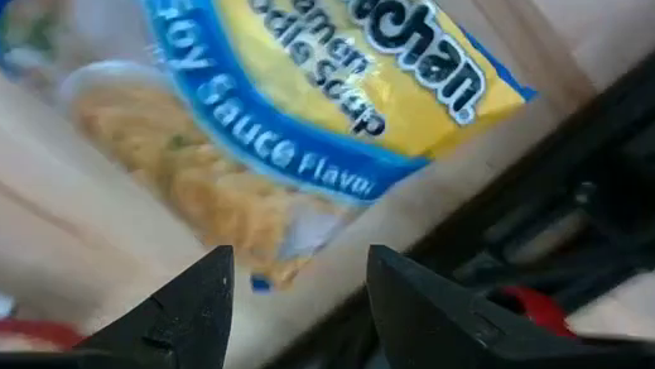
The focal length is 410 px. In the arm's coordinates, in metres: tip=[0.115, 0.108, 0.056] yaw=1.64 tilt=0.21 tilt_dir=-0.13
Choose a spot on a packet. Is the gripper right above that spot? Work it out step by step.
Packet: at (271, 90)
Going straight down, the gripper lands at: (309, 222)
Offset right in the image ≈ -0.012 m
Offset up in the image ≈ 0.041 m
Image right, in the arm's axes = (cos(yaw), sin(yaw)) = (cos(1.64), sin(1.64)) = (-0.069, 0.998)
Image up, in the arm's axes = (-sin(yaw), cos(yaw)) = (-0.998, -0.069)
Move = offset right × image right + offset up × image up = -0.012 × (-0.069, 0.998) + 0.041 × (-0.998, -0.069) = (-0.040, -0.015) m
Target = tip + move = (0.115, 0.108) + (-0.040, -0.015) = (0.075, 0.093) m
Length of the move = √((-0.040)² + (-0.015)²) = 0.043 m
Lined up (within 0.02 m)? 0.043 ≥ 0.02, so no
